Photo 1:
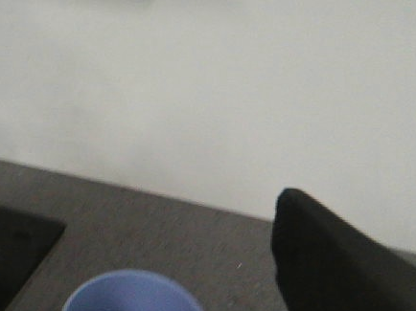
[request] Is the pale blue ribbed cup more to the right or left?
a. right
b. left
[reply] b
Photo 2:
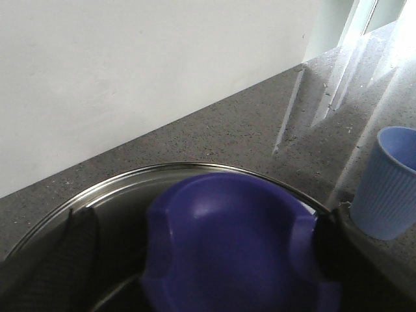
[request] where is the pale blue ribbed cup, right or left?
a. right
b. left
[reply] a
